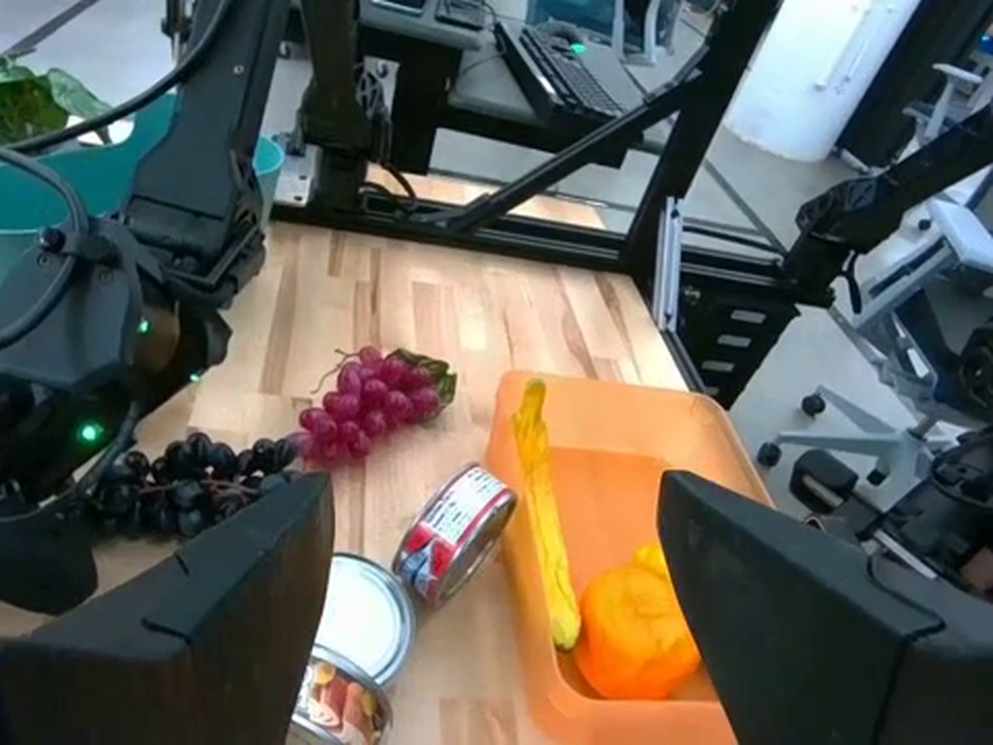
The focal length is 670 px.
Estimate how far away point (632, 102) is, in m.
1.04
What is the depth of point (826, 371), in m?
2.49
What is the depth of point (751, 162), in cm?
409.9
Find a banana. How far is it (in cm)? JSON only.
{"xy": [528, 421], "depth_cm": 46.4}
